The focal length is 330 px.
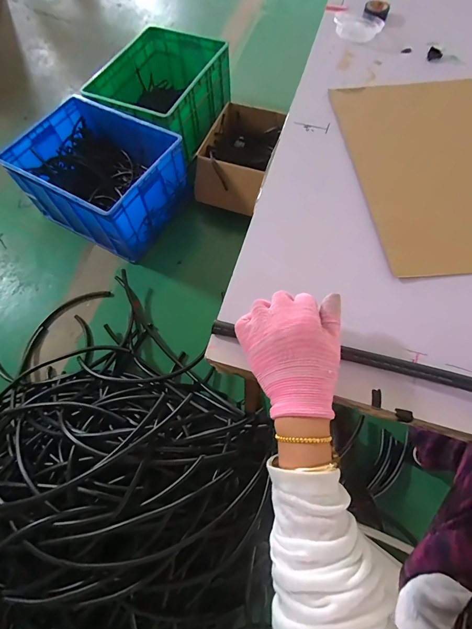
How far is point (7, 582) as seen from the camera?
2.211ft

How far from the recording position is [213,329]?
1.178ft

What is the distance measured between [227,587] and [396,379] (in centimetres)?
72.5

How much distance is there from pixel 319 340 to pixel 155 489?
2.002 feet

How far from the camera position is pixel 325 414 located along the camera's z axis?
0.299m

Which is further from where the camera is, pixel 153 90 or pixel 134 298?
pixel 153 90

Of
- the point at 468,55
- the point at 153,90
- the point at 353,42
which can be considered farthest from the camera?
the point at 153,90

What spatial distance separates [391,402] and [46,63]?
2.450 m

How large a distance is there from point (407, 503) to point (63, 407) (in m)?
0.930

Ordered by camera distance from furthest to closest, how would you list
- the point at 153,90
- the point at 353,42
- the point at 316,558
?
the point at 153,90 → the point at 353,42 → the point at 316,558

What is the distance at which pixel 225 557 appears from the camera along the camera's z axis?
71.1 cm

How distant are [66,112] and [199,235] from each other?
2.222ft

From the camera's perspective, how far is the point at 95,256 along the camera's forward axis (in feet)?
4.024

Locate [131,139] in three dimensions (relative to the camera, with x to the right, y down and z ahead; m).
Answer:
(-0.393, -0.655, 1.233)

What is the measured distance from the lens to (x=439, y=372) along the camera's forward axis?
1.083 feet

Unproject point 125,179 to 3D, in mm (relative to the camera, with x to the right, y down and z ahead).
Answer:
(-425, -520, 1272)

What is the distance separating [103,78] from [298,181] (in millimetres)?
1284

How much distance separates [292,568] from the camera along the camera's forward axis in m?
0.265

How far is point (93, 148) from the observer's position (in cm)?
129.5

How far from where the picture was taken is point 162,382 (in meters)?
0.926

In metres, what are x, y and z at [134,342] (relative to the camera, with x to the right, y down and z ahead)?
(-0.323, 0.089, 1.052)

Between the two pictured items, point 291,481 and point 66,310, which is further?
point 66,310

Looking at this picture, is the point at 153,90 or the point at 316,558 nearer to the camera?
the point at 316,558
